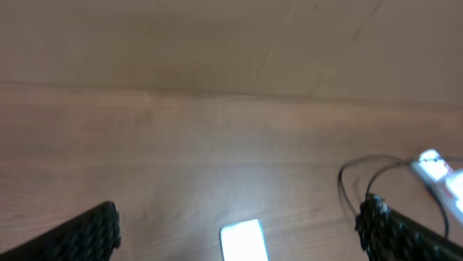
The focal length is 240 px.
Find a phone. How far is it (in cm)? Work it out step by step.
Position in the image: (241, 235)
Edges: (221, 247), (264, 239)
Span in the image = sqrt((264 - 221)**2 + (247 - 239)**2) = 44 px
Real span ~ 7.7 cm
Depth = focal length * real span / span in the image = 240 * 7.7 / 44 = 42.0 cm
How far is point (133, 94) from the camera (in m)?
0.52
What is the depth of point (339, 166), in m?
0.52
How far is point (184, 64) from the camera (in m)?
0.46
